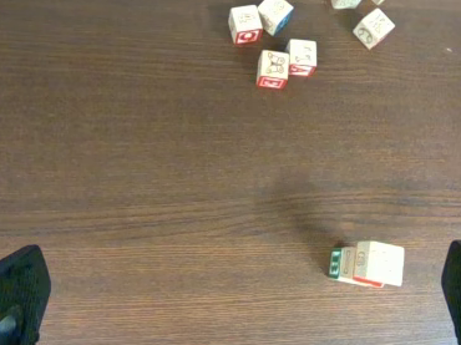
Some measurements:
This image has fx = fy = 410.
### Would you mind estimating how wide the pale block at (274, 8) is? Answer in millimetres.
38 millimetres

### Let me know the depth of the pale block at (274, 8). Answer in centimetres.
45.6 centimetres

